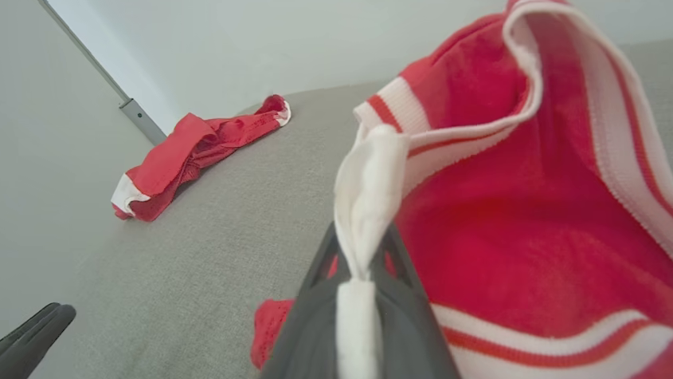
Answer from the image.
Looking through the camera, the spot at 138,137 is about 114 cm away.
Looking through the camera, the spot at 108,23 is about 105 cm away.
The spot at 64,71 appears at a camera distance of 101 cm.
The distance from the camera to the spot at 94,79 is 106 cm.
